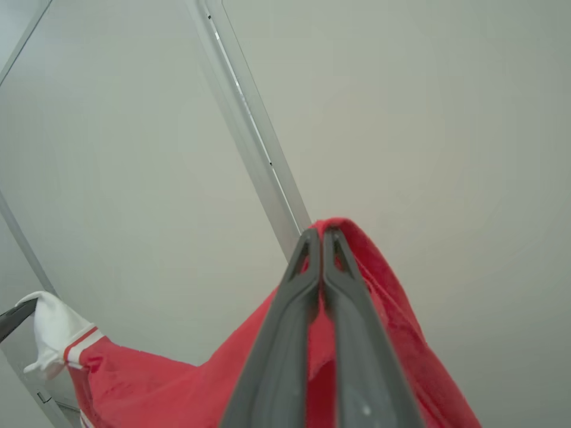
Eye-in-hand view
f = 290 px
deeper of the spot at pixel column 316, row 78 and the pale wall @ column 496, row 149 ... the spot at pixel column 316, row 78
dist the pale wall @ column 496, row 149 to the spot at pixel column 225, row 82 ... 40.4 centimeters
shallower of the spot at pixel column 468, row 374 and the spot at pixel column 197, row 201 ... the spot at pixel column 468, row 374
